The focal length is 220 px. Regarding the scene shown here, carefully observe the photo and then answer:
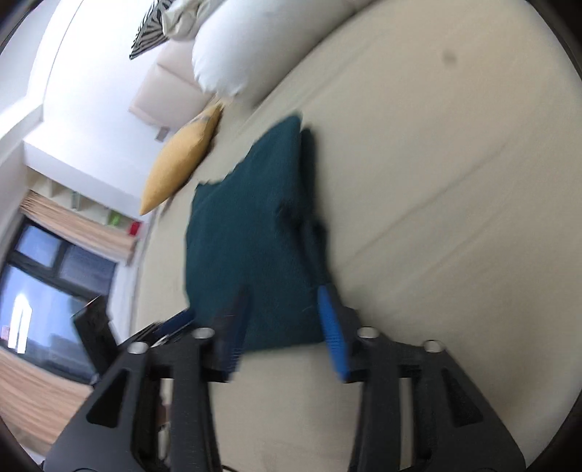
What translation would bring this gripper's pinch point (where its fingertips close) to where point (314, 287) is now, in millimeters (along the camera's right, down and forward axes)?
(21, 2, 30)

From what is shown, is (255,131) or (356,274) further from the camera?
(255,131)

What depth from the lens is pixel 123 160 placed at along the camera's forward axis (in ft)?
5.921

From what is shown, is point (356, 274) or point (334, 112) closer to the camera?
point (356, 274)

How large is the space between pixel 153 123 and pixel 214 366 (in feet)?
6.959

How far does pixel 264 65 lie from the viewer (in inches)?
13.37

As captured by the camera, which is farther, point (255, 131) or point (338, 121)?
point (255, 131)

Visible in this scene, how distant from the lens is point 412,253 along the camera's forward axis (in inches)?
5.13

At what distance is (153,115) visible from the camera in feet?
4.847

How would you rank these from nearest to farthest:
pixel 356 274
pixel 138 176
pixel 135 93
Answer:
pixel 356 274 → pixel 135 93 → pixel 138 176

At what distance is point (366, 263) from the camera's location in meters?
0.154

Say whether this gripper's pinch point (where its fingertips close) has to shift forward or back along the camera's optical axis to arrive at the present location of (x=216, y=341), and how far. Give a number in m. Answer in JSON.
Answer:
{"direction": "back", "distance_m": 0.053}

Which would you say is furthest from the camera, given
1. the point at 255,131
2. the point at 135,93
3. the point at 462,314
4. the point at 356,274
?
the point at 135,93

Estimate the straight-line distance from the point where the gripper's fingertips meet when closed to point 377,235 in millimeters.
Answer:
81

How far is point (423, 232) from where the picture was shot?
0.129 m

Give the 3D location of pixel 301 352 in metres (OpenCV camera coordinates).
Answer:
(0.014, 0.096, 0.163)

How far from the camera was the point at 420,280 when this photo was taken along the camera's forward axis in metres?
0.119

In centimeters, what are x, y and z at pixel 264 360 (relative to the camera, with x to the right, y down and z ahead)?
(-1.9, 12.0, 18.6)

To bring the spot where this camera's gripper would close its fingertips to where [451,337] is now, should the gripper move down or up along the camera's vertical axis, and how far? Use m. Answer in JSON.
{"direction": "down", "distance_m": 0.023}

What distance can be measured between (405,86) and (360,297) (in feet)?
0.720

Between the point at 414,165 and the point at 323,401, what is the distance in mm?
194

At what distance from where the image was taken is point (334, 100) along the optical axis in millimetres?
258

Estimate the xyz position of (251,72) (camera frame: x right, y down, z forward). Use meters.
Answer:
(-0.064, -0.314, 0.348)

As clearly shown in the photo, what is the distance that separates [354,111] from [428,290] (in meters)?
0.209

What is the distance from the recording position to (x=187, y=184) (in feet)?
2.293

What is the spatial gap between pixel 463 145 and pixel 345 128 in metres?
0.136

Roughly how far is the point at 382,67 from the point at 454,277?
26.7 centimetres
